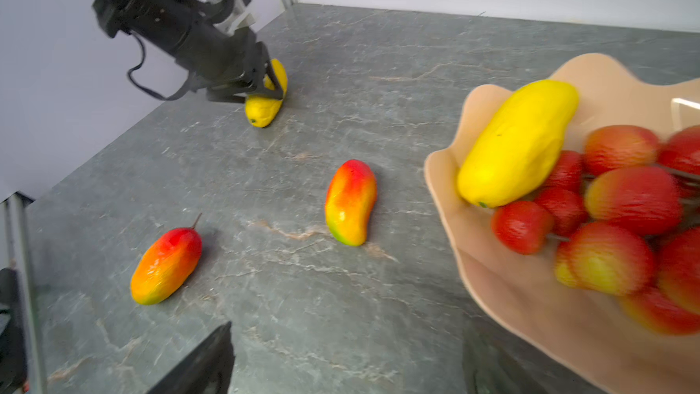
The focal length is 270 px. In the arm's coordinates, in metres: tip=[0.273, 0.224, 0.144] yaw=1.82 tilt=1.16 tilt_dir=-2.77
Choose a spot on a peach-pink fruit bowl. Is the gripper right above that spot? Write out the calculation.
Peach-pink fruit bowl: at (537, 330)
Spot straight below the gripper: (392, 378)
Offset right in the picture ≈ 0.090 m
Offset up in the picture ≈ 0.015 m
Picture right, in the arm's axes = (cos(yaw), sin(yaw)) = (cos(1.82), sin(1.82)) = (-0.247, 0.969)
Picture up, in the arm's axes = (-sin(yaw), cos(yaw)) = (-0.969, -0.247)
Move = offset right · picture right + offset up · picture up = 0.090 · (-0.247, 0.969) + 0.015 · (-0.969, -0.247) = (-0.037, 0.084) m
Target = tip + move = (0.273, 0.224) + (-0.037, 0.084) = (0.236, 0.308) m
Distance to move = √((-0.037)² + 0.084²) = 0.092 m
Lined up (within 0.02 m)? 0.092 ≥ 0.02, so no
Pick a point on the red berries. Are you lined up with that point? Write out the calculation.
Red berries: at (565, 209)
Spot straight below the gripper: (392, 378)
Offset right in the picture ≈ 0.140 m
Offset up in the picture ≈ 0.088 m
Picture right, in the arm's axes = (cos(yaw), sin(yaw)) = (cos(1.82), sin(1.82)) = (-0.247, 0.969)
Picture up, in the arm's axes = (-sin(yaw), cos(yaw)) = (-0.969, -0.247)
Move = offset right · picture right + offset up · picture up = 0.140 · (-0.247, 0.969) + 0.088 · (-0.969, -0.247) = (-0.120, 0.114) m
Target = tip + move = (0.273, 0.224) + (-0.120, 0.114) = (0.153, 0.338) m
Distance to move = √((-0.120)² + 0.114²) = 0.166 m
Lined up (within 0.02 m)? 0.166 ≥ 0.02, so no
